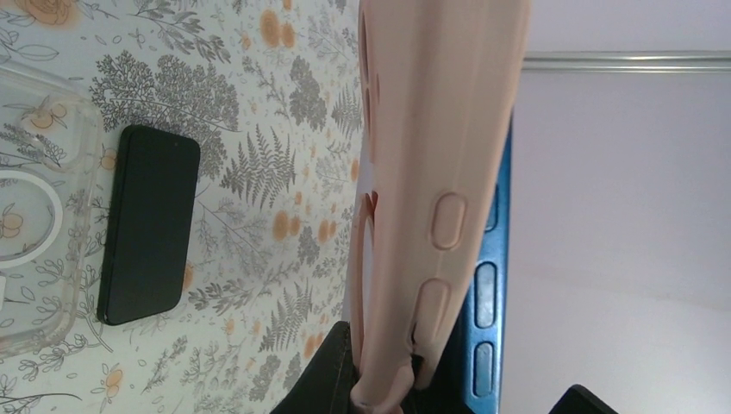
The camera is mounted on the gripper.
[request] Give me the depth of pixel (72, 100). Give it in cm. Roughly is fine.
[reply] 23
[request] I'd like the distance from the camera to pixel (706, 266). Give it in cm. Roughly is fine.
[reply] 66
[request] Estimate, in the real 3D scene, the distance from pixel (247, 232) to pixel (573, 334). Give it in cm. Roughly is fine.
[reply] 64
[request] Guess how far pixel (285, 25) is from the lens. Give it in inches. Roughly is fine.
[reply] 18
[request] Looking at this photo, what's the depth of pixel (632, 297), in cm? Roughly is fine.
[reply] 69
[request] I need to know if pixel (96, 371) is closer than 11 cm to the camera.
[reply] nope
